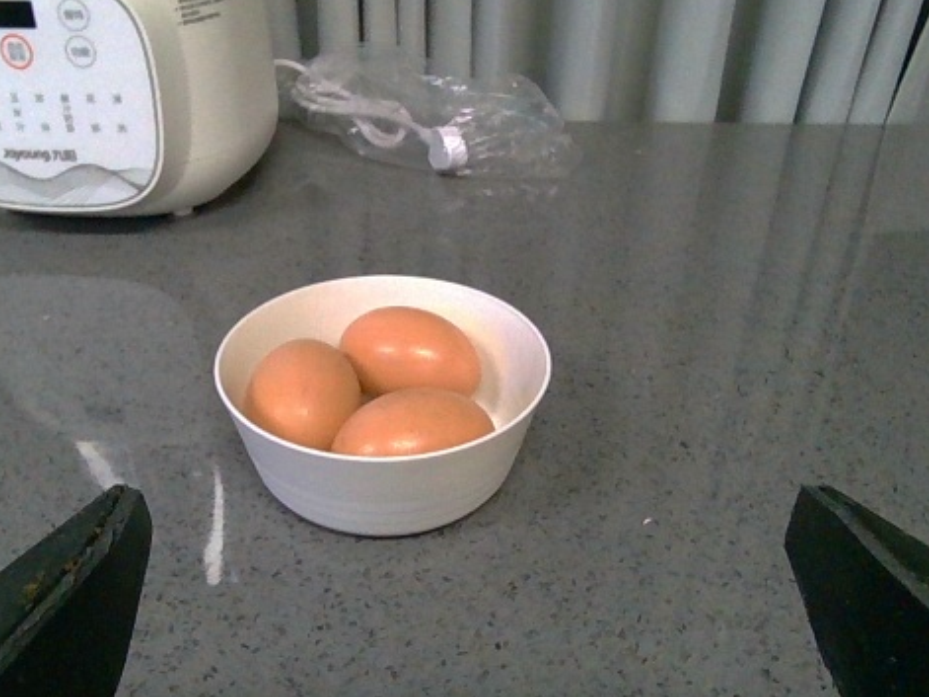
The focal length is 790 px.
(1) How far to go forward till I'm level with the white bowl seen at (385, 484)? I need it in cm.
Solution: 10.5 centimeters
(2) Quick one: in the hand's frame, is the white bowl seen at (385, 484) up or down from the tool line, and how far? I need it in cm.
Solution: Down: 8.7 centimeters
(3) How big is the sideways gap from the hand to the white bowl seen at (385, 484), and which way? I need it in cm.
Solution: Left: 1.0 centimeters
